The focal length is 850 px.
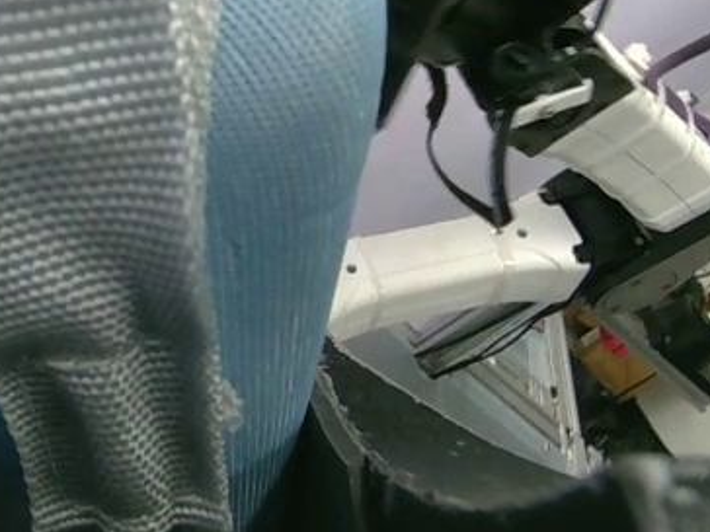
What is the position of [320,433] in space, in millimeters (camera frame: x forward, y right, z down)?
(87, -4, 17)

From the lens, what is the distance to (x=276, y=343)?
8.0cm

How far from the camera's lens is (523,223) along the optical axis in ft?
1.893

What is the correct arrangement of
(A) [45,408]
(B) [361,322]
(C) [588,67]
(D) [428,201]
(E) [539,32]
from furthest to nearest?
(D) [428,201] → (B) [361,322] → (C) [588,67] → (E) [539,32] → (A) [45,408]

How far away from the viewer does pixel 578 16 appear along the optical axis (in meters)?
0.383

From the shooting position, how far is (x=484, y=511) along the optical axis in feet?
0.146

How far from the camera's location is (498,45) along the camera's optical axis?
14.29 inches

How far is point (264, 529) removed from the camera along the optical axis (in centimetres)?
9.6

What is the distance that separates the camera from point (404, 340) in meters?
0.909

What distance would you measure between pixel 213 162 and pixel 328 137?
0.011 metres

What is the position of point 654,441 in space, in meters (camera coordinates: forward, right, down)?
(3.074, 0.949, 0.567)

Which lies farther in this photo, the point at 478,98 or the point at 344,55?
the point at 478,98

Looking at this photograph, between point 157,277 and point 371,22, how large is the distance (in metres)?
0.029

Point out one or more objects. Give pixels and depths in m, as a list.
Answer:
- case (295, 76): 0.066 m

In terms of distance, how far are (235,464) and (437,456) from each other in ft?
0.063

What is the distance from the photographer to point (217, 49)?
6.1cm

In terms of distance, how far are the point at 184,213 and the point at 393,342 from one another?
837 mm

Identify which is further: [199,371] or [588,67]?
[588,67]
